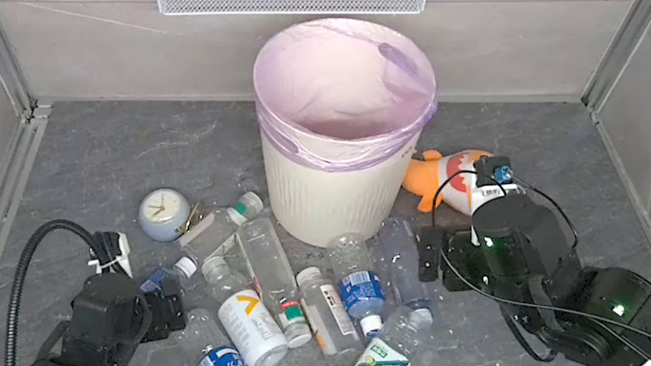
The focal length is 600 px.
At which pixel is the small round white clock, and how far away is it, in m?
(163, 210), 1.010 m
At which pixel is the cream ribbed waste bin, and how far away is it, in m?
(312, 204), 0.909 m
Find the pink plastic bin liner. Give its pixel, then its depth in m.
(333, 95), 1.015 m
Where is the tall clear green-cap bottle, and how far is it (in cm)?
(259, 242), 101.0 cm
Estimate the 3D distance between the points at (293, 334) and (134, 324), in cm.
29.9
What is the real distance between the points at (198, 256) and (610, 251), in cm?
69.7
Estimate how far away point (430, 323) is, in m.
0.896
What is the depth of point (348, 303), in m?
0.899
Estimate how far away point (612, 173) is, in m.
1.183
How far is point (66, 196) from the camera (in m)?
1.084
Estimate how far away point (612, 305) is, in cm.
48.7
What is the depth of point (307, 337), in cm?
88.2
